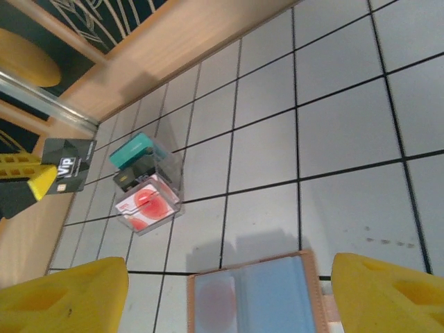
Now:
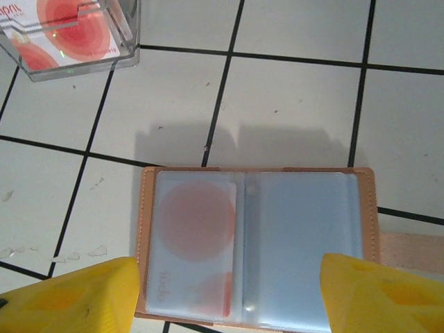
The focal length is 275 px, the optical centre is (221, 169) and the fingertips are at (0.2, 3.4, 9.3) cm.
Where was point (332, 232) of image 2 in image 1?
[290, 300]
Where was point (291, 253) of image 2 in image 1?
[268, 319]
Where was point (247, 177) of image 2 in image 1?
[240, 271]
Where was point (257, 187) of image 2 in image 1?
[245, 276]
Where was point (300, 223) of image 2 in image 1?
[271, 296]
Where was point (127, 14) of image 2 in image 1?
[175, 189]
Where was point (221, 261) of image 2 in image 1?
[231, 330]
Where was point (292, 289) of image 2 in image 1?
out of view
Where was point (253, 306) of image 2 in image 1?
out of view
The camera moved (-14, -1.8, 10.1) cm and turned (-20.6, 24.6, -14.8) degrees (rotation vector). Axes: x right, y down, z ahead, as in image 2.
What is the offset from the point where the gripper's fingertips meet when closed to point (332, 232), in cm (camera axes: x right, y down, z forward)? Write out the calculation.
Same point in image 1: (290, 300)
Lens distortion: small
Corrected for the turn = (290, 300) rotated by (20.6, -24.6, 14.8) degrees = (149, 190)
Disparity in x = 149 - 332 = -183 px
Pixels from centre = 149 - 221 = -72 px
Depth = (focal length · move right - pixels from centre · move ahead) / disparity = (275 · (-14) - (-72) · 10.1) / (-183) = (-3850 - (-727.2)) / (-183) = -3122.8 / (-183) = 17.1 cm
Right of the camera = (x - centre x) · depth / focal length = (332 - 221) · 17.1 / 275 = 6.9 cm
Down from the camera = (y - centre y) · depth / focal length = (232 - 169) · 17.1 / 275 = 3.9 cm
From the fingertips = (right, down, depth) - fingertips = (6.9, 3.9, 17.1) - (0.2, 3.4, 9.3) = (6.7, 0.5, 7.8) cm
Between the fingers? no
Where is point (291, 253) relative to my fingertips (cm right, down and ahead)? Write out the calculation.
Same point in image 1: (268, 319)
Lens distortion: small
Corrected for the turn = (268, 319) rotated by (20.6, -24.6, 14.8) degrees = (124, 202)
Disparity in x = 124 - 291 = -167 px
Pixels from centre = 124 - 221 = -97 px
Depth = (focal length · move right - pixels from centre · move ahead) / disparity = (275 · (-14) - (-97) · 10.1) / (-167) = (-3850 - (-979.7)) / (-167) = -2870.3 / (-167) = 17.2 cm
Right of the camera = (x - centre x) · depth / focal length = (291 - 221) · 17.2 / 275 = 4.4 cm
Down from the camera = (y - centre y) · depth / focal length = (253 - 169) · 17.2 / 275 = 5.3 cm
From the fingertips = (right, down, depth) - fingertips = (4.4, 5.3, 17.2) - (0.2, 3.4, 9.3) = (4.2, 1.9, 7.9) cm
Between the fingers? no
